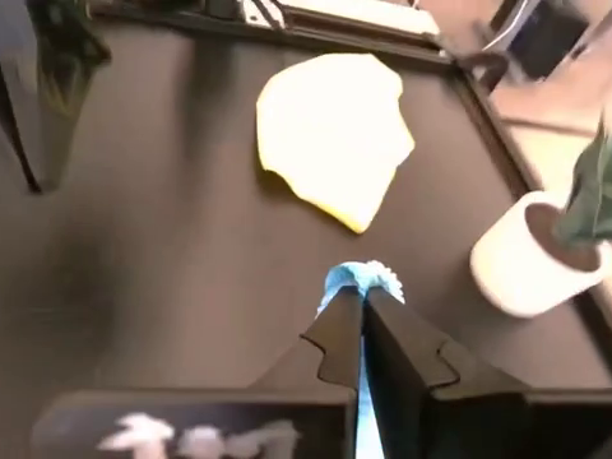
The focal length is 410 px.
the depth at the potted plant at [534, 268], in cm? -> Depth: 34.3 centimeters.
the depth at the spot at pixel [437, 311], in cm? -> Depth: 37.2 centimeters.
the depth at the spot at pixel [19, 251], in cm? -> Depth: 29.8 centimeters.
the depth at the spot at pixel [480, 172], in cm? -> Depth: 50.5 centimeters.
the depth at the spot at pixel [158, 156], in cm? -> Depth: 37.9 centimeters.
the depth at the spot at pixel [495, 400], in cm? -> Depth: 4.1 centimeters.
